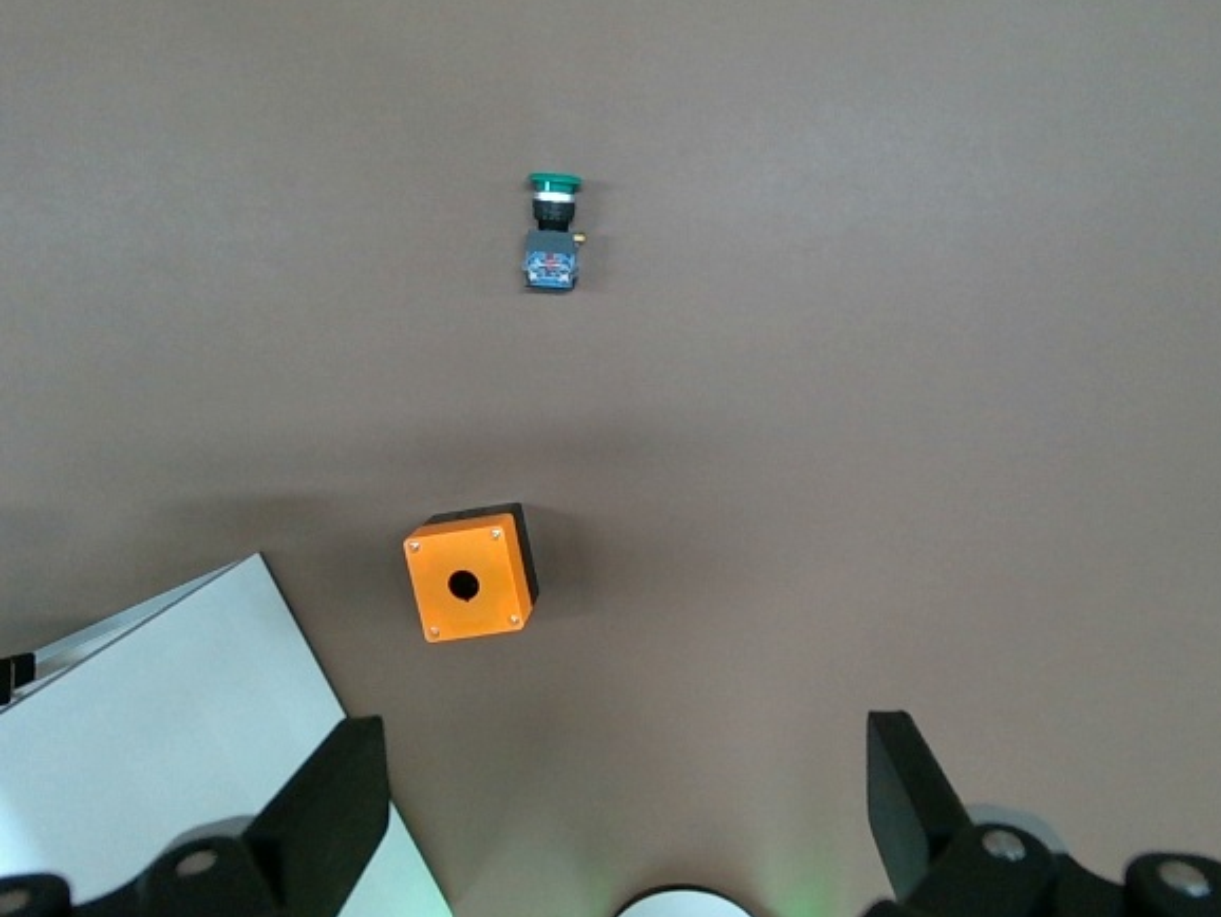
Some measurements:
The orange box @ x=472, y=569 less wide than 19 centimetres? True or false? True.
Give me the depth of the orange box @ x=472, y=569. 22.4 inches.
